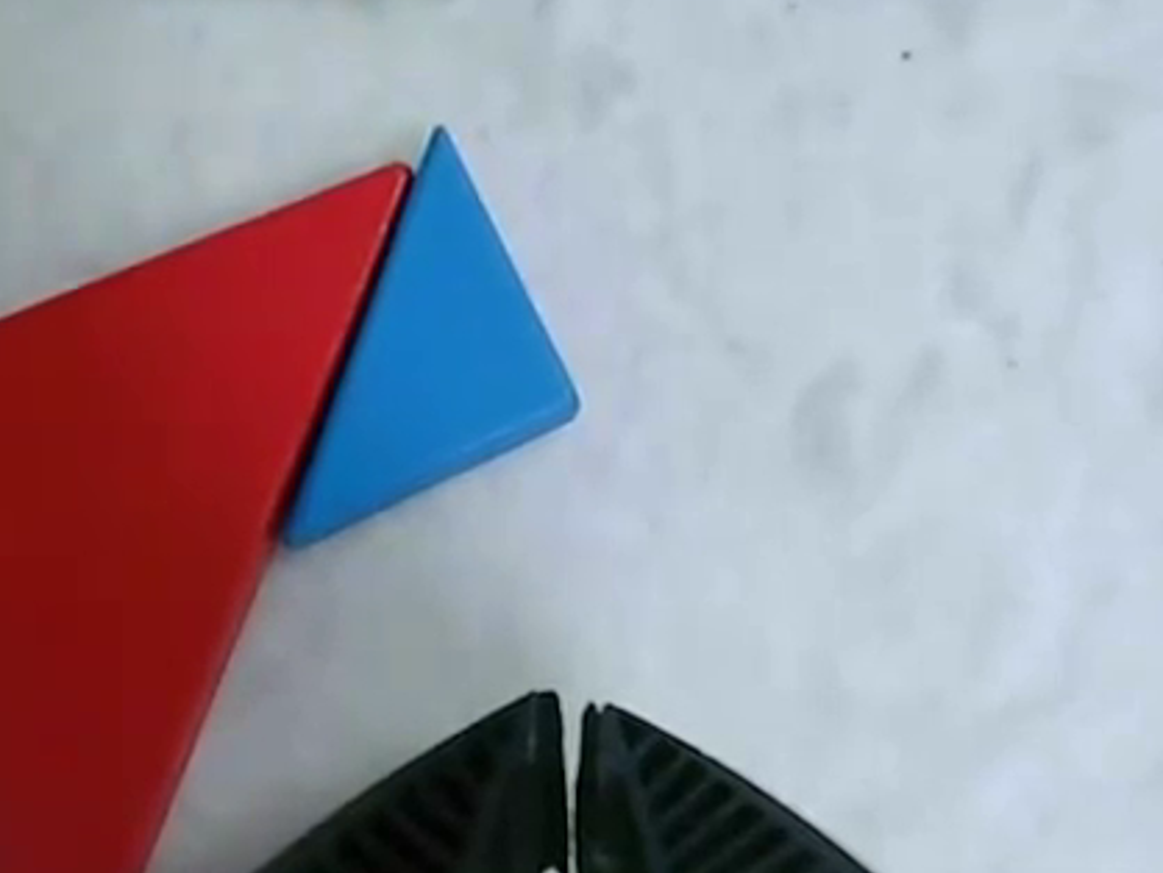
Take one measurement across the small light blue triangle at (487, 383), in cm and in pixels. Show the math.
True size ≈ 3.3 cm
Edge pixels: (356, 334), (572, 416)
Size in pixels = √((572 - 356)² + (416 - 334)²) = 231 px
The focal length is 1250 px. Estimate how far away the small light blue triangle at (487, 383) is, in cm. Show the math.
Depth = focal length × true size / size in pixels = 1250 × 3.3 / 231 = 17.9 cm
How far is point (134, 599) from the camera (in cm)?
17.0
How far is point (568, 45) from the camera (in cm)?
20.0
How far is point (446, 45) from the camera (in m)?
0.198
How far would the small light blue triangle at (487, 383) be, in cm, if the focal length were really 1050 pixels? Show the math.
Depth = focal length × true size / size in pixels = 1050 × 3.3 / 231 = 15.0 cm
